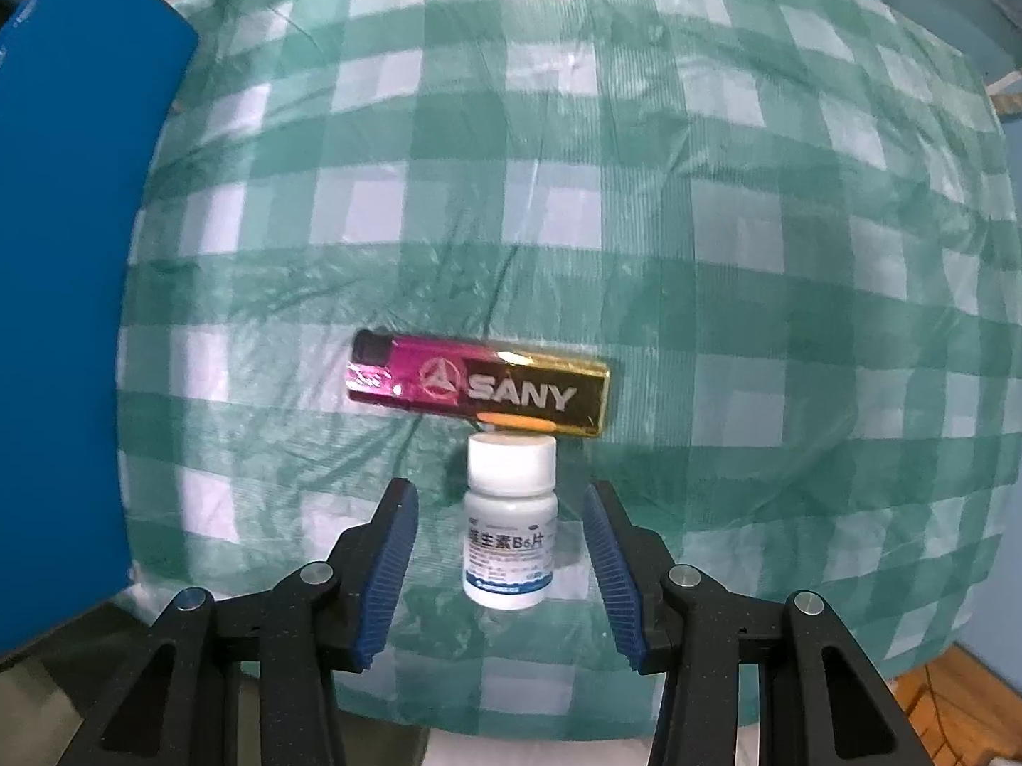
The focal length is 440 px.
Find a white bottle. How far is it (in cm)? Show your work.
Pixel: (510, 500)
Endpoints: (467, 518), (555, 524)
Size in pixels = sqrt((555 - 467)**2 + (524 - 518)**2) = 88 px
True size ~ 2.4 cm
Depth = focal length * true size / size in pixels = 440 * 2.4 / 88 = 12.0 cm
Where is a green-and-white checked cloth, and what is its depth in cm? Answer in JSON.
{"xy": [672, 153], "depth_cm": 12.8}
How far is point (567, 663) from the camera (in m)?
0.138
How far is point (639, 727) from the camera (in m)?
0.135
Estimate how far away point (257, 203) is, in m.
0.143
